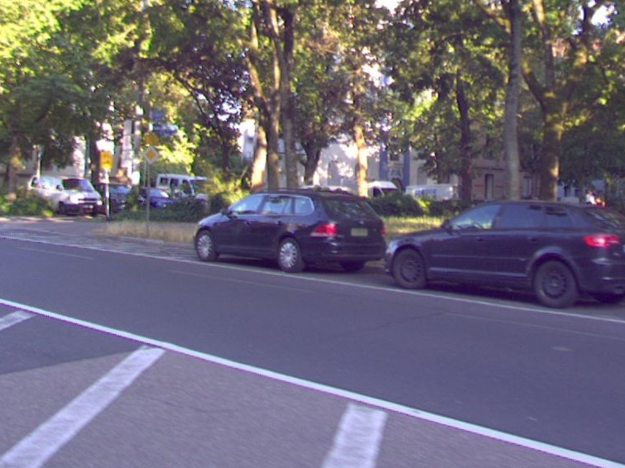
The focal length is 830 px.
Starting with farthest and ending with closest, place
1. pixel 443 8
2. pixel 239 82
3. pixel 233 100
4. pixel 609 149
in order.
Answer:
pixel 609 149
pixel 233 100
pixel 239 82
pixel 443 8

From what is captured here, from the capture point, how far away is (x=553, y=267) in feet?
35.5

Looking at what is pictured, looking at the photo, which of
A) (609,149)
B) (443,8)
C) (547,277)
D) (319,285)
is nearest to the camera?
(547,277)

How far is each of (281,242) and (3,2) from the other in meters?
28.1

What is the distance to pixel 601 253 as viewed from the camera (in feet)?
34.0

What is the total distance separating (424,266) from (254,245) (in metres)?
4.10

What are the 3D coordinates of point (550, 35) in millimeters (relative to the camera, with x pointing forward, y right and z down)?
(18975, 5714, -4587)

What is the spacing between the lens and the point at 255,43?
86.1ft

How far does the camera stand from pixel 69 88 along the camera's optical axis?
3900 centimetres

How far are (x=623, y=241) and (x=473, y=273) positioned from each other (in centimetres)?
223

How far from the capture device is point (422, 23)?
2508 cm

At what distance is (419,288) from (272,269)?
10.7 feet

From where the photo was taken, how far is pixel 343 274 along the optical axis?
14.5 m

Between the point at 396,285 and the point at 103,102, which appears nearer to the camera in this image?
the point at 396,285

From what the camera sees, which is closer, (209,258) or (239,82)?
(209,258)

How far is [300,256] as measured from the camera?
577 inches

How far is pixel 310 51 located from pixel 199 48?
619cm

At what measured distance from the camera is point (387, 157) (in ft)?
212

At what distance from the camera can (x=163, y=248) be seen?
1979cm

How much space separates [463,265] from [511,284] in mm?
754

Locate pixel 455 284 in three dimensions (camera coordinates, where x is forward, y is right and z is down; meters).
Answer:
(13.59, 2.39, 0.80)

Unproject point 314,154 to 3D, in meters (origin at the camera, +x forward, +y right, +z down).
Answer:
(52.12, 0.24, -4.91)

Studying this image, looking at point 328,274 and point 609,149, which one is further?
point 609,149
